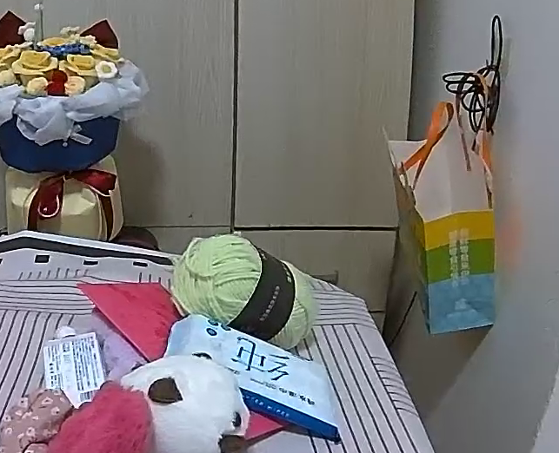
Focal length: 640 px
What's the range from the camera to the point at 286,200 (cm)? 129.8 cm.
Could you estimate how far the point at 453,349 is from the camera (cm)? 108.8 cm.
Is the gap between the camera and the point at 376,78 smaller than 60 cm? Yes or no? No.
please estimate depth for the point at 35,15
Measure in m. 1.085 m.
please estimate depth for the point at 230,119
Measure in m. 1.223 m.
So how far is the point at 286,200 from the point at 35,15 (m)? 0.600 m.
